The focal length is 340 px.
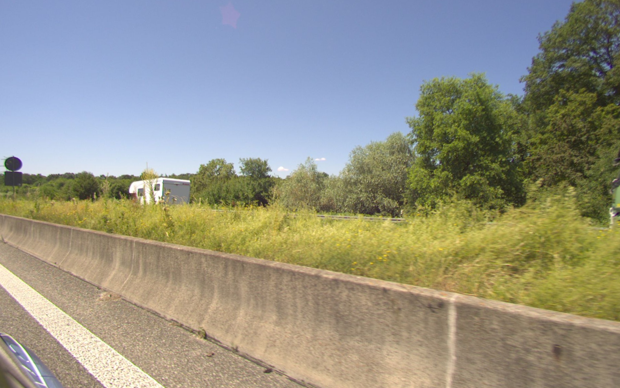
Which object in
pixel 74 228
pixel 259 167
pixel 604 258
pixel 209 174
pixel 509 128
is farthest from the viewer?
pixel 209 174

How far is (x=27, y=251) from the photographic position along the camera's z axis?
869 cm

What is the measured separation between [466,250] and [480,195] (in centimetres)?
2474

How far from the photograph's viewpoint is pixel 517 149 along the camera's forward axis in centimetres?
2701

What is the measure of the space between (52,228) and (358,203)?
28.5 m

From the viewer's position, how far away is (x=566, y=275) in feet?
8.10

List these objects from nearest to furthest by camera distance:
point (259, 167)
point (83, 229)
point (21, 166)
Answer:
point (83, 229) → point (21, 166) → point (259, 167)

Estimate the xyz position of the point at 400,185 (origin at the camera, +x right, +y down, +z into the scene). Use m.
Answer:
(9.32, -0.88, 35.72)

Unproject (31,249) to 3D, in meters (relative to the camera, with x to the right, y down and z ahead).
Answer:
(-7.17, 1.37, 8.64)

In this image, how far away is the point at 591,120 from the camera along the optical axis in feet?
98.8

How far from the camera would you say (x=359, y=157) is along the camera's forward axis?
3586 centimetres

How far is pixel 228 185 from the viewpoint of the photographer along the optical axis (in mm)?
60778

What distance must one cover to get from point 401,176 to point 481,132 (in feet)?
32.0

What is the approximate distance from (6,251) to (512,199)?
2913 centimetres

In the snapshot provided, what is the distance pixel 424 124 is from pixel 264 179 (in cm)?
3165

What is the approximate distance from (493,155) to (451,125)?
3.81 m

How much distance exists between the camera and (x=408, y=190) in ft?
115

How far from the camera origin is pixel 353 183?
3538 centimetres

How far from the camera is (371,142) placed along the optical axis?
3874 cm

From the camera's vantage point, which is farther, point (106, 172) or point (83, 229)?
point (106, 172)

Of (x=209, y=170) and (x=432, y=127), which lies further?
(x=209, y=170)

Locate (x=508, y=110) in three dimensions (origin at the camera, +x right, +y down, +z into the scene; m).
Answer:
(14.90, -6.11, 25.97)

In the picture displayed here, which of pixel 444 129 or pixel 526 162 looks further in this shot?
pixel 526 162
